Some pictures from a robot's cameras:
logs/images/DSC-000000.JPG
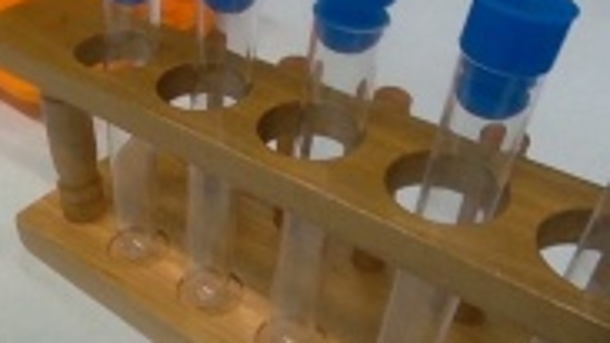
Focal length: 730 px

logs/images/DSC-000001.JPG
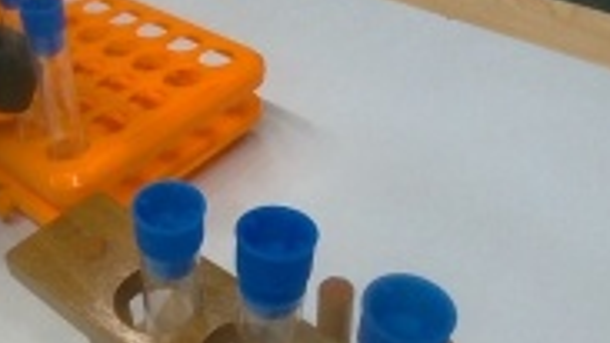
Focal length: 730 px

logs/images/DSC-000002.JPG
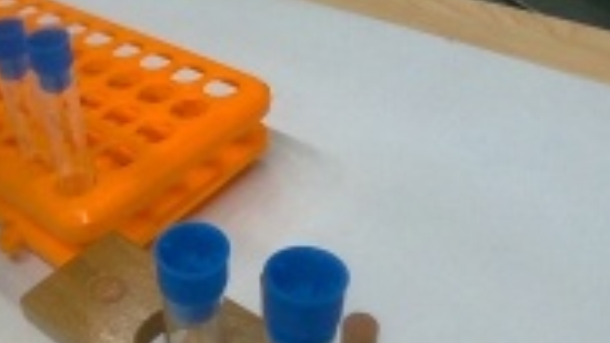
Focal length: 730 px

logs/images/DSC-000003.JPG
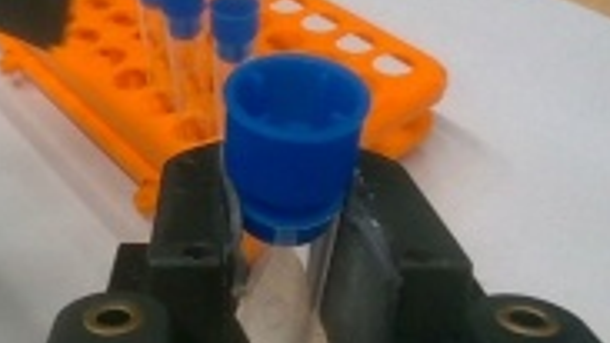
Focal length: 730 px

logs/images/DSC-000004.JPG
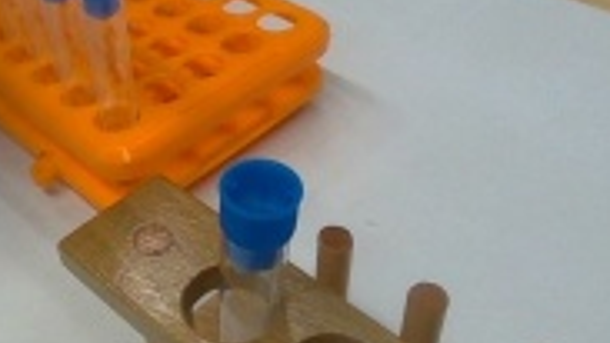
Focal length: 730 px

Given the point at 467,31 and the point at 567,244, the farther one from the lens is the point at 467,31.
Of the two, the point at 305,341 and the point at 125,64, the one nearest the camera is the point at 305,341.
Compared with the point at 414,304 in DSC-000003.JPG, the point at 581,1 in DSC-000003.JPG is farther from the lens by 40.9 centimeters.
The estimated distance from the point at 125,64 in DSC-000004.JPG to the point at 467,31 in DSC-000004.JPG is 21.2 centimeters.
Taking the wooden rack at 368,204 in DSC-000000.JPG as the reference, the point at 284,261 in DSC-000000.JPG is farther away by 3.8 centimeters.
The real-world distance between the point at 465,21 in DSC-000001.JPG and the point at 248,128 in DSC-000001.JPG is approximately 21.3 centimeters.
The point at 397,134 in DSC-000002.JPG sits 38.8 centimeters from the camera.
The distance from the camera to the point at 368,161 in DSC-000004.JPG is 32.4 centimeters.
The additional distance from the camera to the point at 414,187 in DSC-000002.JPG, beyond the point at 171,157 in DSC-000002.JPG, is 5.3 centimeters.
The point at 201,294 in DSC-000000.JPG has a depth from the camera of 20.4 centimeters.
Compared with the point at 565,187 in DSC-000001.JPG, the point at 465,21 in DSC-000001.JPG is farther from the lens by 15.6 centimeters.
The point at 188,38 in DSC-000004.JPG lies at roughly 30.8 centimeters from the camera.
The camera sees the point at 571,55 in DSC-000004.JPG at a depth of 38.2 centimeters.
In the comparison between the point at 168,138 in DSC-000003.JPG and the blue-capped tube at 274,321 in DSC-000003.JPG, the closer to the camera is the blue-capped tube at 274,321 in DSC-000003.JPG.
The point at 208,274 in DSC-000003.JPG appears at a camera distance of 6.8 centimeters.
